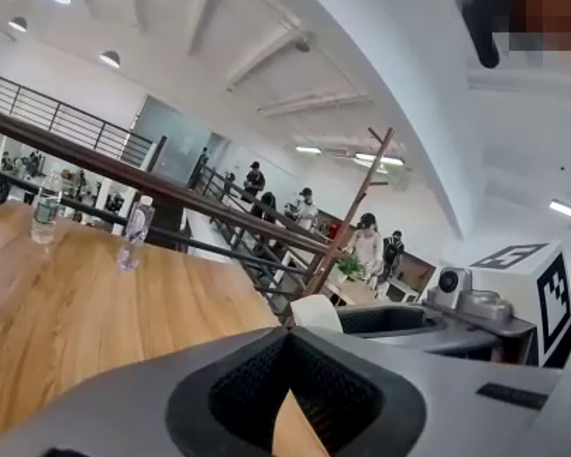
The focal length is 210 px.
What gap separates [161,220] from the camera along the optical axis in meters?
4.13

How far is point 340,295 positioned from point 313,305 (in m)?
1.58

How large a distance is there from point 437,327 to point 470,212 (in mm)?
3969

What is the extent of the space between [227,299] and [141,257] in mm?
328

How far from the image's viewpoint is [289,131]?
18.300ft

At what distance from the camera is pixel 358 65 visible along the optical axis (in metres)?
1.03

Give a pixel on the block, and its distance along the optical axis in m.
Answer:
(317, 313), 0.114 m

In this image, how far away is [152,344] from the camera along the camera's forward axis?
0.38 m

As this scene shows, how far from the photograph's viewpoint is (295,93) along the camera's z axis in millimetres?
4103

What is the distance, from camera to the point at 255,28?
2.71 metres

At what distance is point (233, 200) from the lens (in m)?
3.63

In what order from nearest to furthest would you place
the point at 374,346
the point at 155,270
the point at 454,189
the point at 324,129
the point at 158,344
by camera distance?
the point at 374,346, the point at 158,344, the point at 155,270, the point at 454,189, the point at 324,129

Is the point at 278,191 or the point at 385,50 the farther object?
the point at 278,191

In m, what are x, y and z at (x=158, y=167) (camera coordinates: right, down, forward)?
(-3.335, -1.595, 5.000)

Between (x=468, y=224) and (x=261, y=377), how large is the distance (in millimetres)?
4244

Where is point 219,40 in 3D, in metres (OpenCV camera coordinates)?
(-1.352, -3.765, 3.310)

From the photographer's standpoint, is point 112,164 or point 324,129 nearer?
point 112,164

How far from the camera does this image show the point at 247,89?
4.78 meters
